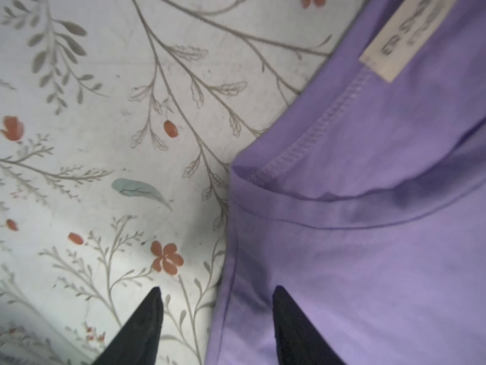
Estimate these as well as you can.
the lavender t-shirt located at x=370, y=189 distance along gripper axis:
0.9 in
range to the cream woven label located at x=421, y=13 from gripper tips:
5.6 in
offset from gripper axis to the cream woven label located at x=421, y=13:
right by 3.3 in, then up by 4.2 in
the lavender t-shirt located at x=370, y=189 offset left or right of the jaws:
right by 2.9 in
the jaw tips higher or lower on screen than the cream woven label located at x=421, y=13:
lower
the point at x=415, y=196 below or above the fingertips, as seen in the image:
above
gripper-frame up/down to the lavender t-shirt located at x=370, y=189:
up by 1.6 in
